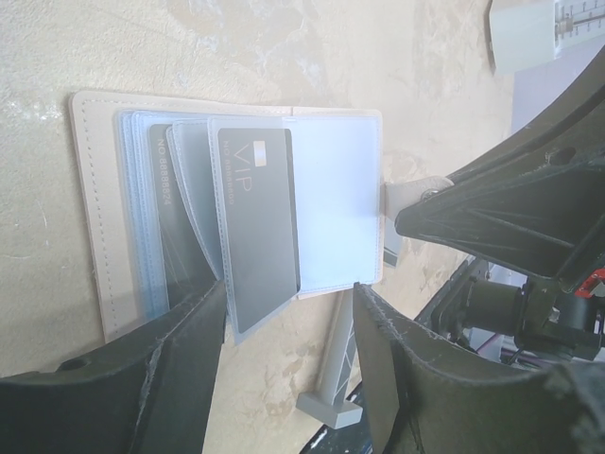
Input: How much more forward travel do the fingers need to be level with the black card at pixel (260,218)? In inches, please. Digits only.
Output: 1.2
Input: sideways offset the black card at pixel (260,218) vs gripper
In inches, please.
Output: left 0.5
